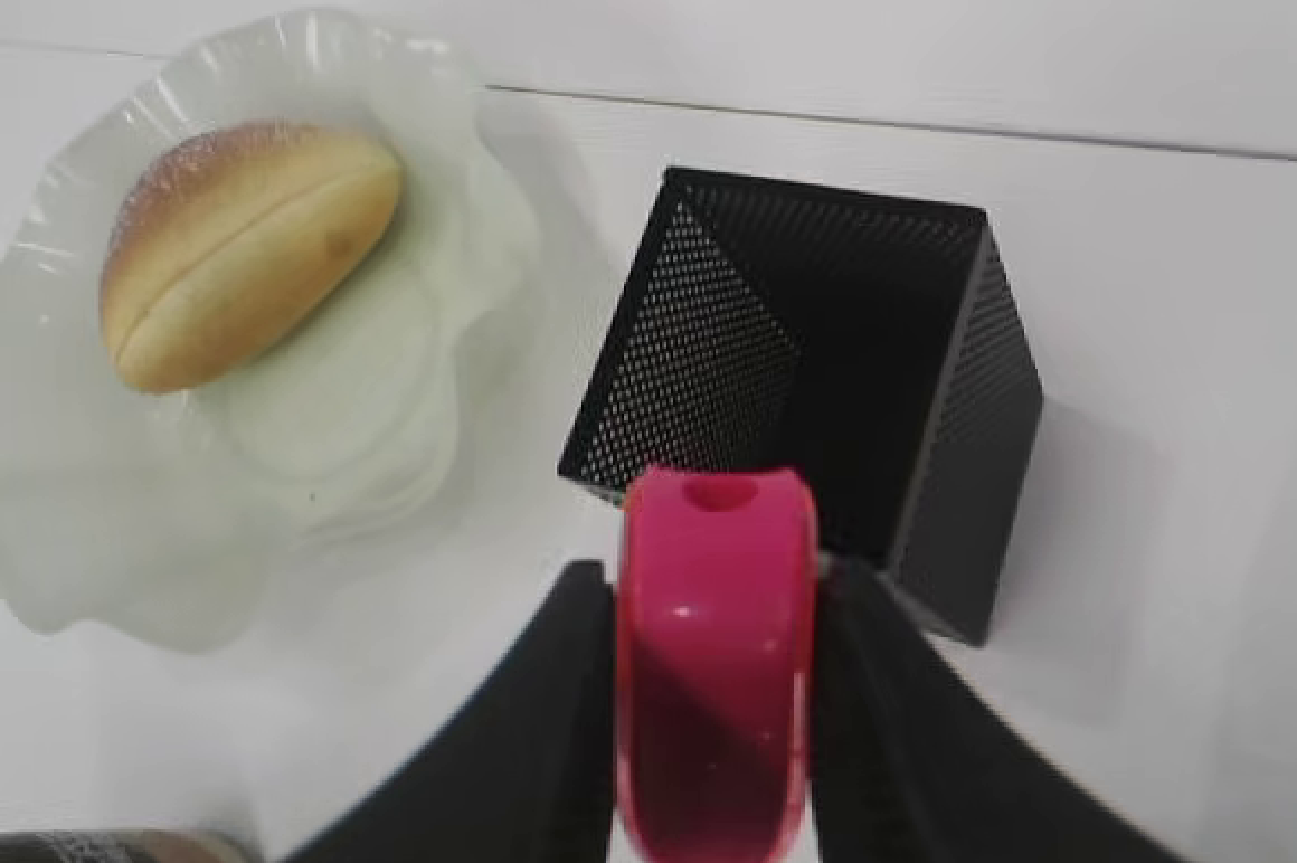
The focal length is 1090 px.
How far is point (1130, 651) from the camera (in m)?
0.27
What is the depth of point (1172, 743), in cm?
25.8
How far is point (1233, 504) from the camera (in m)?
0.27
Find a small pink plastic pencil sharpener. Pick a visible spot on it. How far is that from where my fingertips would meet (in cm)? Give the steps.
Where the fingertips would meet: at (709, 593), depth ~ 12.1 cm
Small pink plastic pencil sharpener: at (712, 660), depth ~ 10.3 cm
Ahead = object depth - fingertip depth = 10.3 - 12.1 = -1.8 cm
Right of the fingertips ~ 0.0 cm
Down from the fingertips ~ 0.2 cm
Total distance = sqrt(ahead**2 + right**2 + down**2) = sqrt((-1.8)**2 + 0.0**2 + 0.2**2) = 1.8 cm
